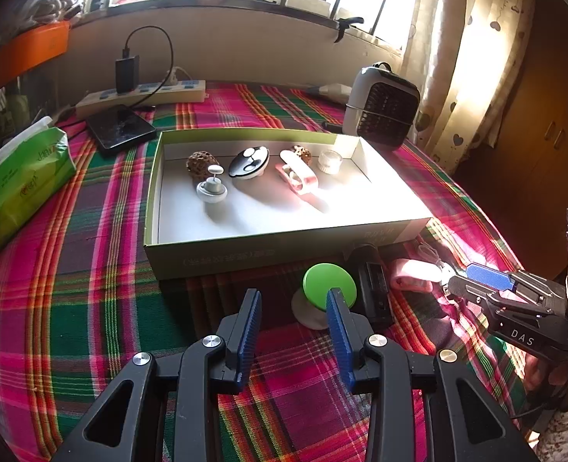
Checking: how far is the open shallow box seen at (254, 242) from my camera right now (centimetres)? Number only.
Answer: 14
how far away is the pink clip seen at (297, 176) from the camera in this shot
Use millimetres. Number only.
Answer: 227
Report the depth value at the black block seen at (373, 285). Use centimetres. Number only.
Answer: 15
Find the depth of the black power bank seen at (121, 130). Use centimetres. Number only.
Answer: 24
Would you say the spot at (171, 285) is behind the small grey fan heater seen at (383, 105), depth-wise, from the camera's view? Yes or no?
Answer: No
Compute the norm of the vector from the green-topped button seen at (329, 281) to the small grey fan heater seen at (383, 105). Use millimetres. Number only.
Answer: 299
